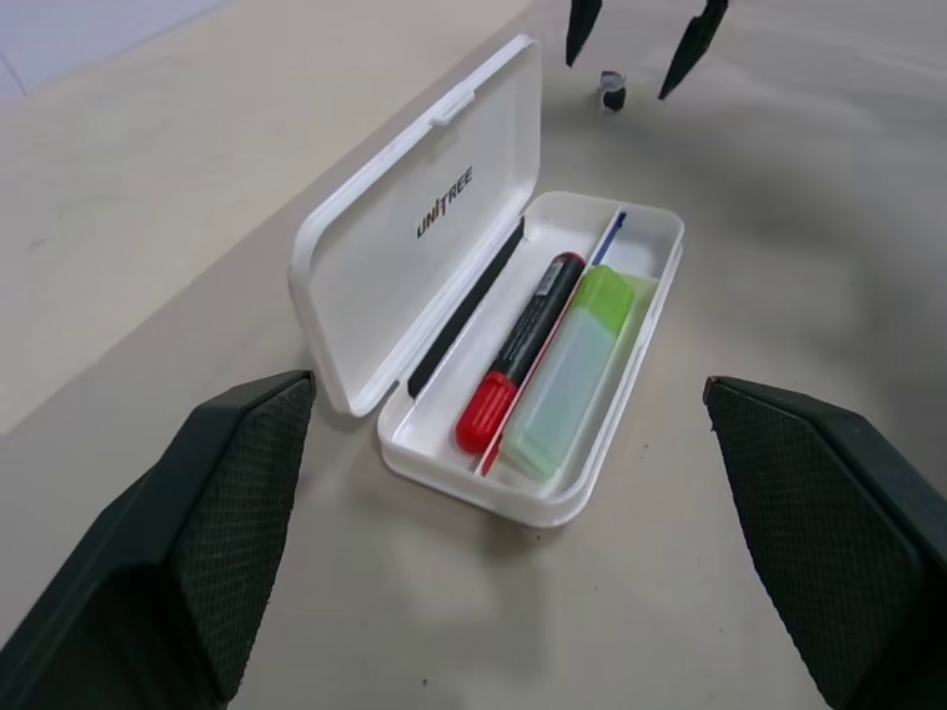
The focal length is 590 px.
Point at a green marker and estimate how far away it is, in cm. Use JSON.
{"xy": [540, 432], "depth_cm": 22.2}
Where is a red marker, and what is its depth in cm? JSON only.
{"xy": [494, 395], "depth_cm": 23.5}
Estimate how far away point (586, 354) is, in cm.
24.6
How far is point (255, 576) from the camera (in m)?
0.075
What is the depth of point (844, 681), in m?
0.066
